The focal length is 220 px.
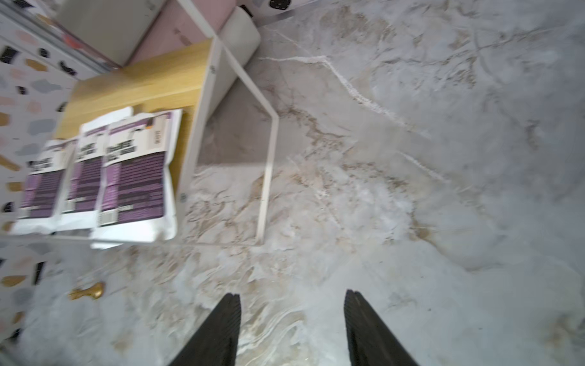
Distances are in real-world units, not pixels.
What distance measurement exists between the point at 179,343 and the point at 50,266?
1.546 ft

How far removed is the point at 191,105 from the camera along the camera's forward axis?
0.211 m

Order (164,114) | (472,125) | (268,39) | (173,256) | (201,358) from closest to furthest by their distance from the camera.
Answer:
(201,358), (164,114), (472,125), (173,256), (268,39)

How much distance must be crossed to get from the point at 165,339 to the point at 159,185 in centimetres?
29.4

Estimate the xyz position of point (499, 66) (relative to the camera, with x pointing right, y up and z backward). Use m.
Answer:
(0.253, 0.132, -0.261)

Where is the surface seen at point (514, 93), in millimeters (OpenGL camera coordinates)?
(258, 97, -249)

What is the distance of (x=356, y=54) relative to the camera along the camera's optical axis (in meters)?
0.345

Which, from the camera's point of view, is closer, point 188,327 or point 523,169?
point 523,169

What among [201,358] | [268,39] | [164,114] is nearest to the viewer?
[201,358]

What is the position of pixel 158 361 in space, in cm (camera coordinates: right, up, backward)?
(-21.2, -26.3, -34.5)

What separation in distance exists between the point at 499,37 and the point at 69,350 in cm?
86.9

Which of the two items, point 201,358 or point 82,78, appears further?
point 82,78

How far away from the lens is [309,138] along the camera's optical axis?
33.9cm

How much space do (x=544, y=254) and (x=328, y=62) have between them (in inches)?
13.69

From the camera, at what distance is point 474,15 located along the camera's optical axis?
11.34 inches

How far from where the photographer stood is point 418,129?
0.280m

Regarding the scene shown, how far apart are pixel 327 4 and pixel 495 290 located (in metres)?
0.473

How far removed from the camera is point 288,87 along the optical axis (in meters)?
0.383

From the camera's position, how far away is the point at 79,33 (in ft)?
0.831

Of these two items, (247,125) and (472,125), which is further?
(247,125)

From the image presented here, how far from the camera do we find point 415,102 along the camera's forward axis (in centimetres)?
29.0

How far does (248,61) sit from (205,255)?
1.181 feet

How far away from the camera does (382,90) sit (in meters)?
0.312
